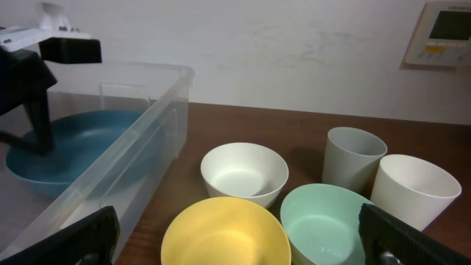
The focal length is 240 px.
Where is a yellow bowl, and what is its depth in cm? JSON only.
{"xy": [224, 232], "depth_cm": 27.9}
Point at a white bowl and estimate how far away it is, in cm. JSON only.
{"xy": [244, 169], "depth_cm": 38.0}
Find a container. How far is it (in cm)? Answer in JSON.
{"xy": [144, 87], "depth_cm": 46.4}
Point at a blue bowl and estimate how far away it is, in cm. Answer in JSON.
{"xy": [87, 132], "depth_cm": 42.8}
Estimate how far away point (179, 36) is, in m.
0.555
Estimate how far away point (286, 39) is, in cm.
53.5
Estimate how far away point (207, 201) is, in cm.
26.3
